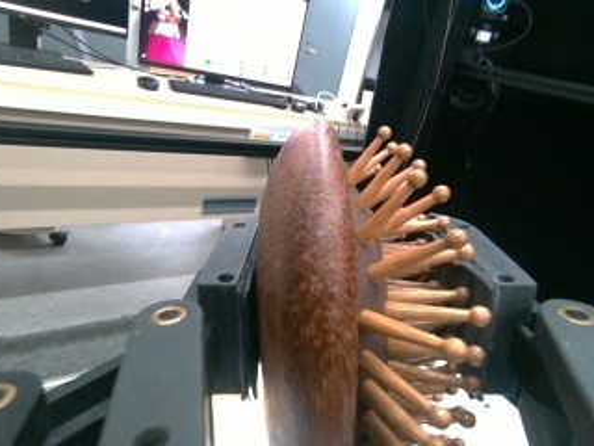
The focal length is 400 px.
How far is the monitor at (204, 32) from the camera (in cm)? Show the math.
Real size ≈ 61.0 cm
Edges: (139, 23), (299, 45)
Size in the image = √((299 − 139)² + (45 − 23)²) = 162 px
Distance from the camera = focal length × real size ÷ size in the image = 400 × 61.0 ÷ 162 = 150.6 cm
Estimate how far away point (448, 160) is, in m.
1.401
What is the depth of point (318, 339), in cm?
6.7
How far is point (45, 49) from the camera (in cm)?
140.8
